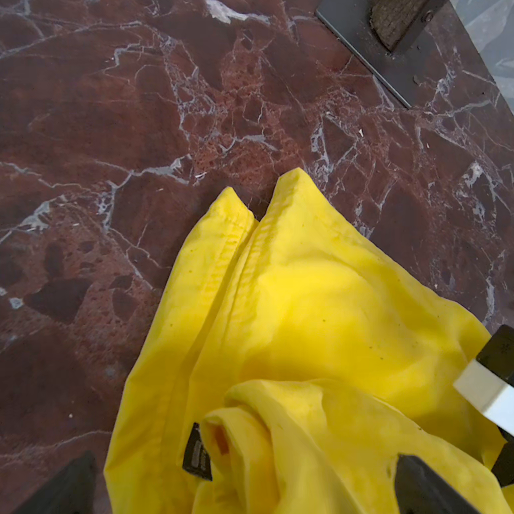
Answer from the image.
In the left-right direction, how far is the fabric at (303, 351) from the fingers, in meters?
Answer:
0.041 right
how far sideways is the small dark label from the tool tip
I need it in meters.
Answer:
0.022 left
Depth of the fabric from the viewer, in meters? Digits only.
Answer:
0.224
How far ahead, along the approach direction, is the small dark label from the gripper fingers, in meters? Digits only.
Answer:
0.048
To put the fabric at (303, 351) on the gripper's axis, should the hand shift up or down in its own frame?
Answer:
down
